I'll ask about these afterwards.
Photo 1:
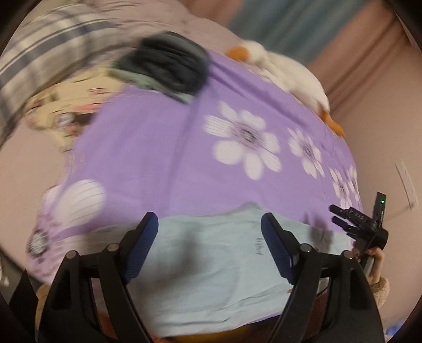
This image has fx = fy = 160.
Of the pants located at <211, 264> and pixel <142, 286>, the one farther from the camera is the pants located at <211, 264>.
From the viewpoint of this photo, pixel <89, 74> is 26.5 centimeters away.
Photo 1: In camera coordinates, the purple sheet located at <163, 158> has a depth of 26.3 centimeters.
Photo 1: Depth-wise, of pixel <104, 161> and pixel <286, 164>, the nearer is pixel <104, 161>.
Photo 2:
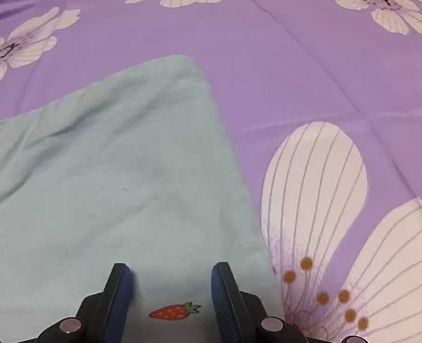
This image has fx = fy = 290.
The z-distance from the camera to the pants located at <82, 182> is 13.7 centimeters.
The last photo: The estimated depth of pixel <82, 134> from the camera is 14.7 centimeters.
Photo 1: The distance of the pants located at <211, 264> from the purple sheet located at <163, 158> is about 18.0 centimeters.
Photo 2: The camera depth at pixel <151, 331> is 9.8 centimeters.
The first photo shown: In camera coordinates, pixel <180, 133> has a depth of 30.9 centimeters.
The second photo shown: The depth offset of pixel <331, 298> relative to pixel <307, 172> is -4.1 centimeters.
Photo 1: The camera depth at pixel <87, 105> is 22.0 centimeters.
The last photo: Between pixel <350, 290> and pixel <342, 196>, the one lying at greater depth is pixel <342, 196>.
